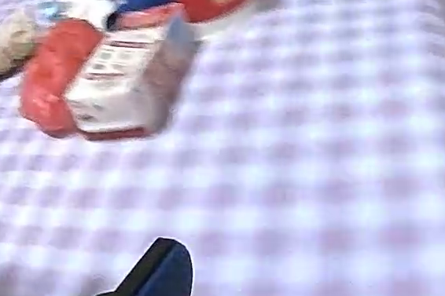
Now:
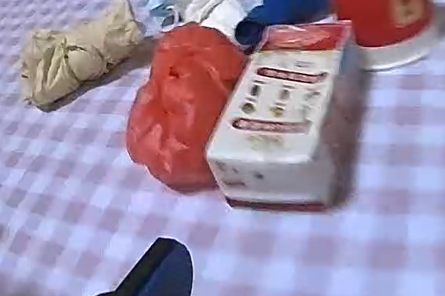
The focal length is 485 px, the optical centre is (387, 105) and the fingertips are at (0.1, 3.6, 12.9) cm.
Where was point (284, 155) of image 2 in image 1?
[115, 90]
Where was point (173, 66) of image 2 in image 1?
[50, 45]
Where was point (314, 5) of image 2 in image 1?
out of view
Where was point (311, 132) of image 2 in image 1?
[137, 76]
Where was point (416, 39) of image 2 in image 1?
[234, 14]
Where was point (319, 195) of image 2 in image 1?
[143, 121]
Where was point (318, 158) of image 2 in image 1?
[139, 91]
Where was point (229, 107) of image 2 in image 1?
[85, 67]
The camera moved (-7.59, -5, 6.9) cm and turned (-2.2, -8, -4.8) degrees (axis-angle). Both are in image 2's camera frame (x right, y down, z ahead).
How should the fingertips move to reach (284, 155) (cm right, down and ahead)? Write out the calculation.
Match in image 1: (115, 90)
Lens distortion: significant, but it mostly cancels in the depth
Without the rotation = (115, 90) rotated by (2.2, 8, 4.8) degrees = (200, 54)
Parallax in y = 54 − 155 = -101 px
Pixels from centre = 54 − 105 = -51 px
Depth = (focal length × move down − pixels from centre × move ahead) / parallax = (485 × (-5) − (-51) × 6.9) / (-101) = (-2425 − (-351.9)) / (-101) = -2073.1 / (-101) = 20.5 cm
Right of the camera = (x − centre x) × depth / focal length = (284 − 387) × 20.5 / 485 = -4.4 cm
Down from the camera = (y − centre y) × depth / focal length = (155 − 105) × 20.5 / 485 = 2.1 cm
Offset = (right, down, depth) − fingertips = (-4.4, 2.1, 20.5) − (0.1, 3.6, 12.9) = (-4.5, -1.5, 7.6) cm
Between the fingers? no
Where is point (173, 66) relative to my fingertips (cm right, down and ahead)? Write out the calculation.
Match in image 1: (50, 45)
Lens distortion: too large to triangulate
Depth ≈ 23.3 cm
Right of the camera ≈ -11.1 cm
Down from the camera ≈ -2.0 cm
Offset = (right, down, depth) − fingertips = (-11.1, -2.0, 23.3) − (0.1, 3.6, 12.9) = (-11.2, -5.6, 10.4) cm
Between the fingers? no
